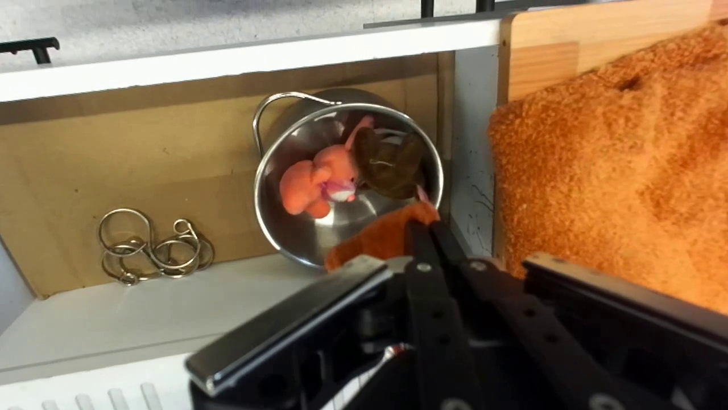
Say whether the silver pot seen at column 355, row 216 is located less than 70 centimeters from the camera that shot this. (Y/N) Y.
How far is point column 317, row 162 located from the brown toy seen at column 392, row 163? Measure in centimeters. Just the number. 5.0
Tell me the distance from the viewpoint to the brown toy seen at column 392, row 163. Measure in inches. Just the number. 10.4
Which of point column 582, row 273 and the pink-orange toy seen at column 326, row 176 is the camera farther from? pink-orange toy seen at column 326, row 176
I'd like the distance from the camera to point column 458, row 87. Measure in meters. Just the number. 0.275
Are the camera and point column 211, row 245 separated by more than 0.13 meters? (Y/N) Y.
